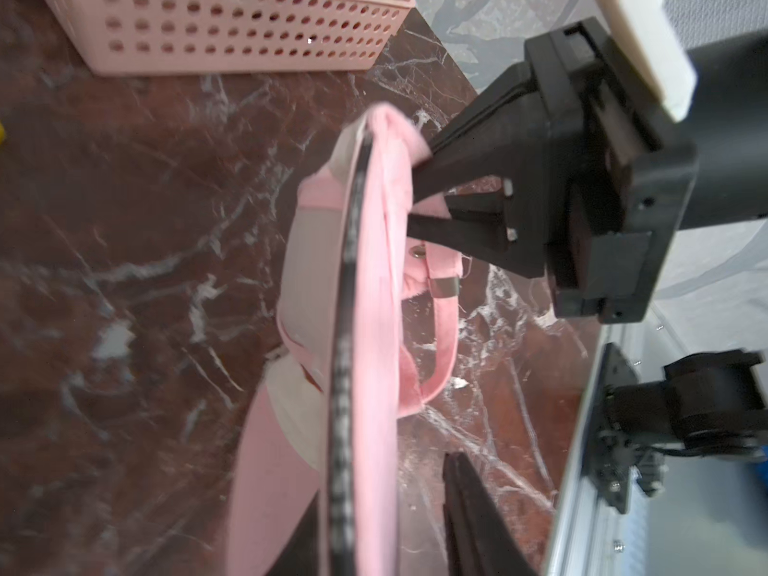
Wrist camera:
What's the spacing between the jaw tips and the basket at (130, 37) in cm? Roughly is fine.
About 29 centimeters.
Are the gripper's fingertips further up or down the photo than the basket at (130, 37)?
Down.
